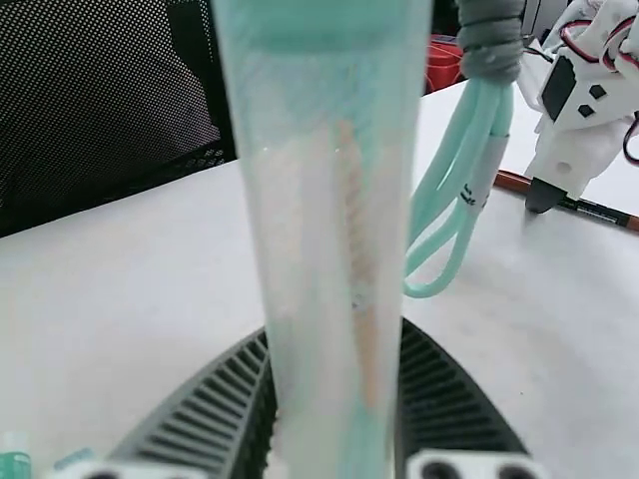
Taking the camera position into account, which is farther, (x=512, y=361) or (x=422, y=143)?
(x=422, y=143)

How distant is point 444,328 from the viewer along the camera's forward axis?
27.3cm

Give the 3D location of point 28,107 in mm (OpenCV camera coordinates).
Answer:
(-307, -140, 474)

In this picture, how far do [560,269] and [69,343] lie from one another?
0.327 metres

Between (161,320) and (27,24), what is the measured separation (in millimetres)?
336

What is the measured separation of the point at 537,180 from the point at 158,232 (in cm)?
30.3

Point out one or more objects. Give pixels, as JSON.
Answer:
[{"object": "mint pouch", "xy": [319, 149]}]

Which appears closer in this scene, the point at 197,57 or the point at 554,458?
the point at 554,458

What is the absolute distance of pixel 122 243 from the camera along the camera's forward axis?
375 mm

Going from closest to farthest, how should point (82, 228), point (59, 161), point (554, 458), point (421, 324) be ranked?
point (554, 458) → point (421, 324) → point (82, 228) → point (59, 161)

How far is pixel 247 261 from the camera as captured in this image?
0.341 meters

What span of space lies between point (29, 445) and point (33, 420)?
1.6 centimetres

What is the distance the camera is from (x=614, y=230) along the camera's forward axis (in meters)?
0.328

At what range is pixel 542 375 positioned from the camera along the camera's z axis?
242 mm

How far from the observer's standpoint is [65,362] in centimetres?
28.3

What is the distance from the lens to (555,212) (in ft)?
1.153

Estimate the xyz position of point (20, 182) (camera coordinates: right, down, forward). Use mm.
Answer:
(-342, -67, 515)

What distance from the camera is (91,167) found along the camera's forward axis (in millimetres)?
550
